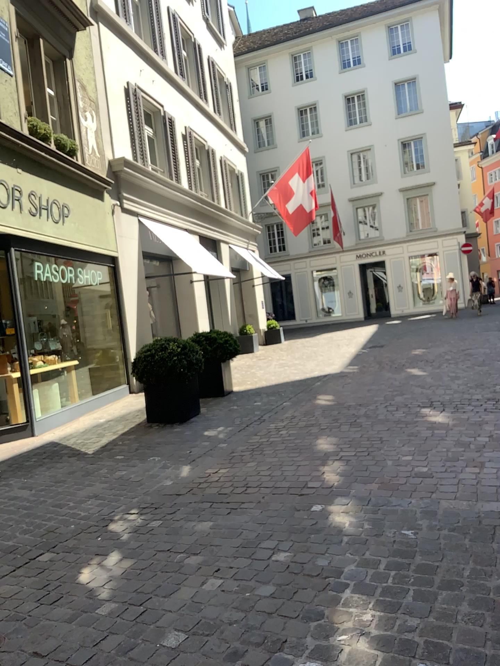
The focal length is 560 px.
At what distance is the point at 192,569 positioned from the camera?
2.75 metres

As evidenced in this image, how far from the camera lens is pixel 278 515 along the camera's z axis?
333 cm

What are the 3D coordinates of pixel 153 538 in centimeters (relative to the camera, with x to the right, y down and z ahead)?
(-56, 120, 323)

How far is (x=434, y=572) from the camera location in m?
2.45

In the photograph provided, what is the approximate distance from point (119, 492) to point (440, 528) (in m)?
2.36

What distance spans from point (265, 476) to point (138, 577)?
1546mm

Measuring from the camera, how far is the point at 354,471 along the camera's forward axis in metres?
3.98

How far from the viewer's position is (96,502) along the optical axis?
4.00 metres

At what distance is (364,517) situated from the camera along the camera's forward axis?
3.12 m

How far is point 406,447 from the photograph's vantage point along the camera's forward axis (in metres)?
4.39

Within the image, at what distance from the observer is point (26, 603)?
105 inches

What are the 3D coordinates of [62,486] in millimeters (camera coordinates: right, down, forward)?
(-1489, 1229, 4410)

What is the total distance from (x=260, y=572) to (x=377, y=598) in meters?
0.59

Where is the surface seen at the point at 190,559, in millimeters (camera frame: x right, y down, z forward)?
(-314, 1178, 2877)

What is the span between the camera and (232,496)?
3.77 m
